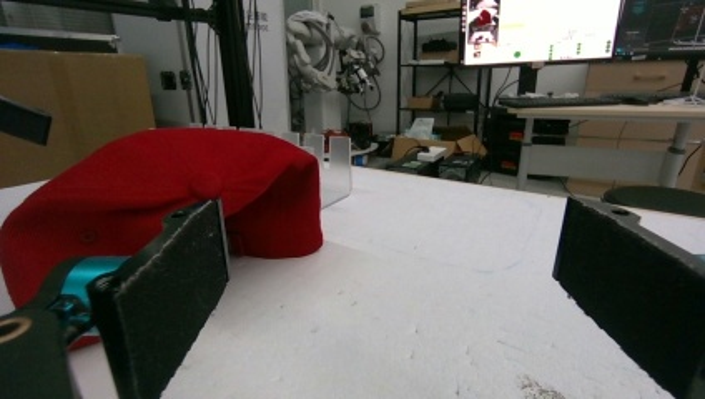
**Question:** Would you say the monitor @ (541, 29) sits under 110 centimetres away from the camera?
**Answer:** no

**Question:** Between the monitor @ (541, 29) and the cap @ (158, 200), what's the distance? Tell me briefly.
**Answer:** roughly 176 centimetres

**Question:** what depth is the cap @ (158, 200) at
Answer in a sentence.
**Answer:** I'd estimate 18 centimetres.

